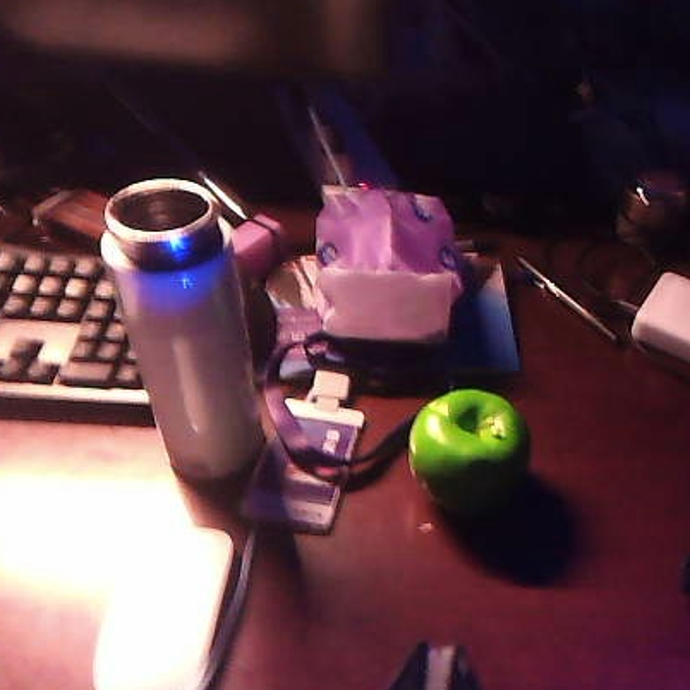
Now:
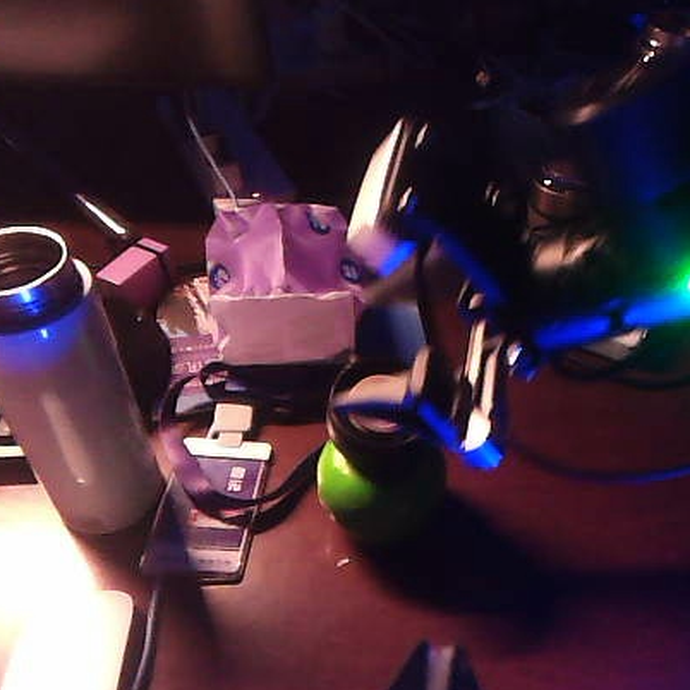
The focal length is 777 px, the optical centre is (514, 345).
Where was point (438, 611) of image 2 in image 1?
[513, 583]
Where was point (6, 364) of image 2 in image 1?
[148, 304]
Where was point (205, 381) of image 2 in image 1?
[307, 349]
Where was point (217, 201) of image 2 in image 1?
[326, 188]
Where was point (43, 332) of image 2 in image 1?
[184, 276]
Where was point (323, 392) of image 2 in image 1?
[415, 369]
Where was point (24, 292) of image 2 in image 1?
[173, 236]
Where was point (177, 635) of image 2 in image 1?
[269, 577]
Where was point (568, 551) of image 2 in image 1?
[642, 541]
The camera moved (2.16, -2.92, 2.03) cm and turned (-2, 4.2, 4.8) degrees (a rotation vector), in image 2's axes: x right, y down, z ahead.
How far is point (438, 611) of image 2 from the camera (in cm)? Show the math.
Match in image 1: (513, 583)
Lens distortion: small
With the camera's turn undone = (513, 583) rotated by (2, -4.2, -4.8) degrees = (475, 556)
Disparity in y = 556 − 611 = -55 px
Pixels from centre = 556 − 345 = 211 px
Depth = (focal length × move down − pixels from centre × move ahead) / disparity = (777 × (-2.92) − 211 × 2.03) / (-55) = (-2268.84 − 428.33) / (-55) = -2697.17 / (-55) = 49.0 cm
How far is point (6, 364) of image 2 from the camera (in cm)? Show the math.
Match in image 1: (148, 304)
Lens distortion: small
With the camera's turn undone = (148, 304) rotated by (2, -4.2, -4.8) degrees = (72, 309)
Disparity in x = 72 − 6 = 66 px
Pixels from centre = 72 − 514 = -442 px
Depth = (focal length × move right − pixels from centre × move ahead) / disparity = (777 × 2.16 − (-442) × 2.03) / 66 = (1678.32 − (-897.26)) / 66 = 2575.58 / 66 = 39.0 cm
